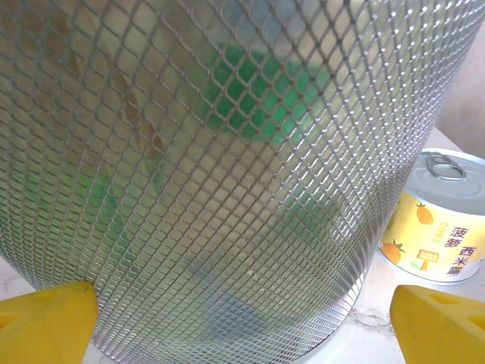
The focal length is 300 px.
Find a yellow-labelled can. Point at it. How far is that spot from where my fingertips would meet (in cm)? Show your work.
Where the fingertips would meet: at (244, 299), depth ≈ 9.3 cm
Yellow-labelled can: at (433, 238), depth ≈ 18.1 cm
Forward = object depth − fingertip depth = 18.1 − 9.3 = 8.8 cm
Right of the fingertips ≈ 11.7 cm
Down from the fingertips ≈ -0.3 cm
Distance = √(forward² + right² + down²) = √(8.8² + 11.7² + (-0.3)²) = 14.6 cm
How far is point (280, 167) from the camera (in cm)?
7.0
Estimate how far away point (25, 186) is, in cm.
7.4
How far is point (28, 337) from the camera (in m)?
0.07
